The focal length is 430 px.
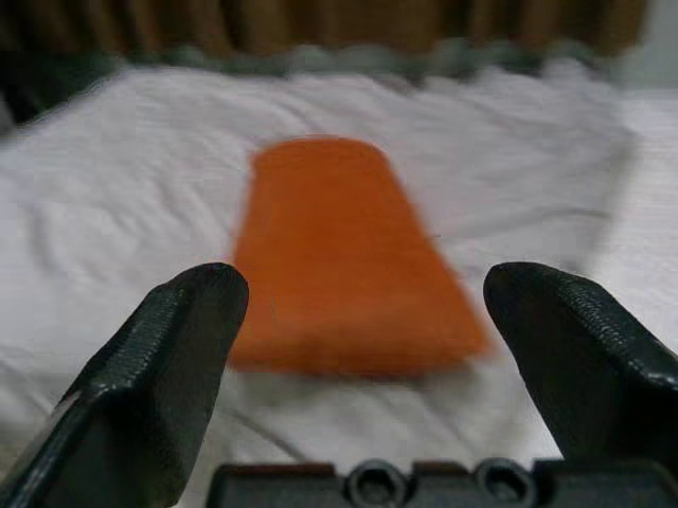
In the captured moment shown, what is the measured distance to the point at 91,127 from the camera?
0.93m

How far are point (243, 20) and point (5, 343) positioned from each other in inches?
33.99

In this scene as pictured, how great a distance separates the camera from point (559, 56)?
979 mm

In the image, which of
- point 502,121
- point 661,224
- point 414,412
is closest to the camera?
point 414,412

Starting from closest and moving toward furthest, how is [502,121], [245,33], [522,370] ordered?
1. [522,370]
2. [502,121]
3. [245,33]

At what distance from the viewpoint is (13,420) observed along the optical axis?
1.506 feet

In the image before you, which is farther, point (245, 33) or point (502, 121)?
point (245, 33)

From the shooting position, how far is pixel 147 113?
0.97 metres

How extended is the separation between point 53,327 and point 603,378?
22.90 inches

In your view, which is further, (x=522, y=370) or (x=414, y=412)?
(x=414, y=412)

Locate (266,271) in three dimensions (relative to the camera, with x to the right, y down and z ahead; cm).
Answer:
(-6.4, 1.7, 36.4)

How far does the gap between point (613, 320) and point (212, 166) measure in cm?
78.0

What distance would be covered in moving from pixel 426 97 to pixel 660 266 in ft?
1.98

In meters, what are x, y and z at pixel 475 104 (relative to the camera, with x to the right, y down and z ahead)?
(0.288, -0.318, 0.923)

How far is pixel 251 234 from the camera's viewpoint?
1.403 feet

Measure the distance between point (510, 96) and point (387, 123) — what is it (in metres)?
0.29

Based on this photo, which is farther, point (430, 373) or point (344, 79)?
point (344, 79)

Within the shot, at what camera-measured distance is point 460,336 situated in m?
0.33

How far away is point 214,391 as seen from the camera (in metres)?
0.08

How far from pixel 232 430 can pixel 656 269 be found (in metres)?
0.52

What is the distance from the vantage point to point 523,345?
9.0 centimetres

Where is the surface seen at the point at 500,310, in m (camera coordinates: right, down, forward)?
(0.038, 0.014, 0.101)

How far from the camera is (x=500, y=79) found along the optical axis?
0.98 meters
